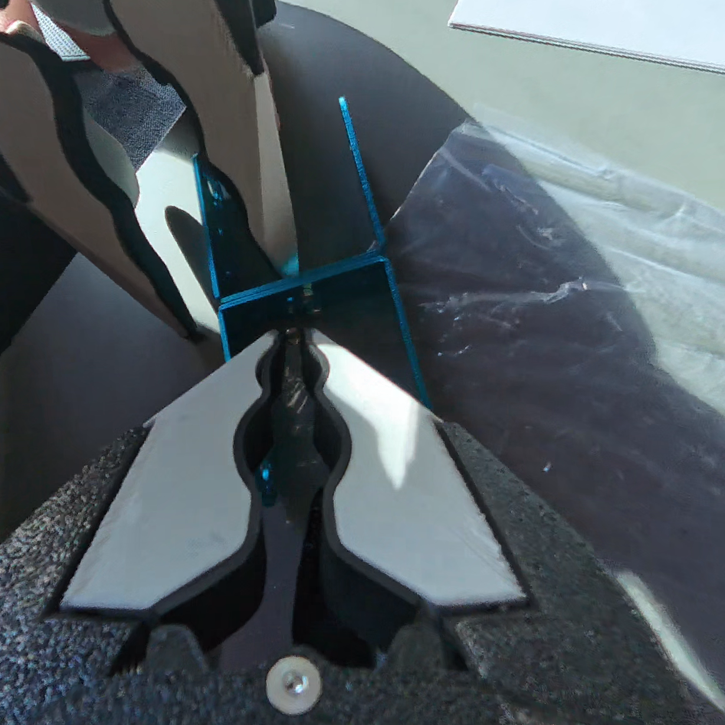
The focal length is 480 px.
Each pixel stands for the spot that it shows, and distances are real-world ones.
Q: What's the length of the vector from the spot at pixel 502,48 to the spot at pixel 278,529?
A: 190 mm
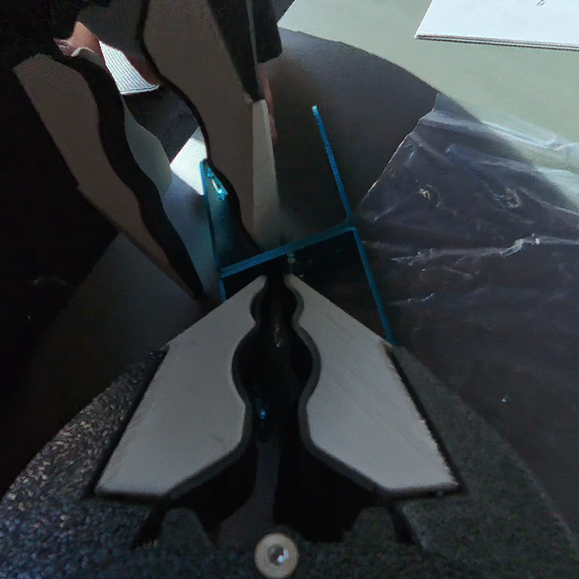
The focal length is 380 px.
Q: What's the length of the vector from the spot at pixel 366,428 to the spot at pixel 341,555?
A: 26 mm
